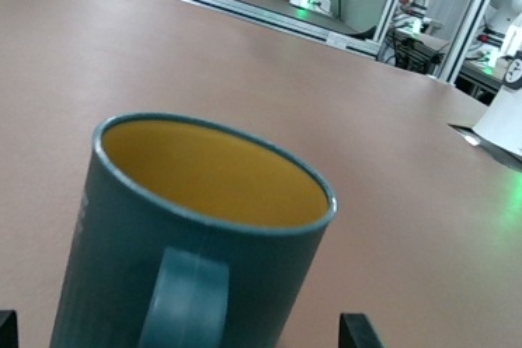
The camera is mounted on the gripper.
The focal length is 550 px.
what in-plane offset gets the end effector aligned with the cup near x=202, y=223 in the wrist cam view
a. right by 0.7 cm, down by 3.8 cm b. right by 0.7 cm, up by 3.8 cm
b
The cup near x=202, y=223 — depth?
a. 13.8 cm b. 6.6 cm c. 3.1 cm d. 1.5 cm
a
